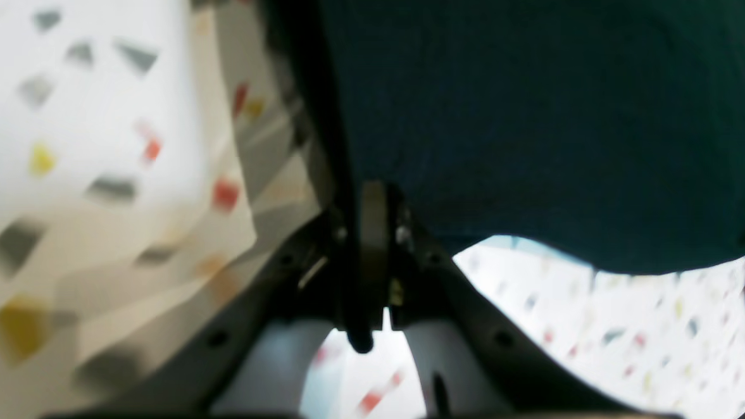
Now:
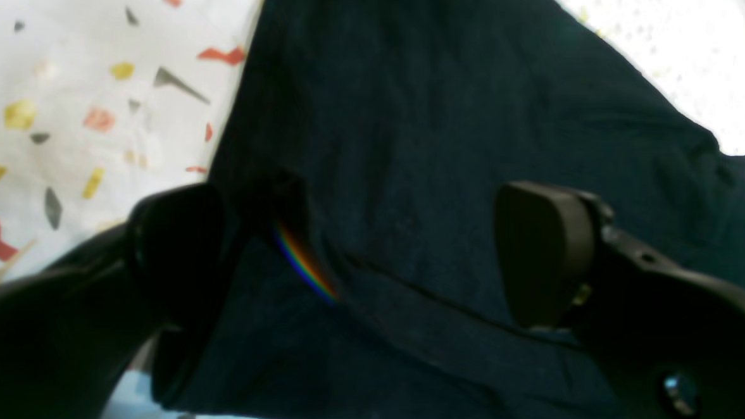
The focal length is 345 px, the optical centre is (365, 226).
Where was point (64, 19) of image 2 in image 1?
out of view
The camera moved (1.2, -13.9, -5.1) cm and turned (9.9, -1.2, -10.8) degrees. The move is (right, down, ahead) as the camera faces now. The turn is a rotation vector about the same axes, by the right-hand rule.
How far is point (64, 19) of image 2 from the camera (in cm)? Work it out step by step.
Same point in image 1: out of view, so can't triangulate
Depth ≈ 13.6 cm
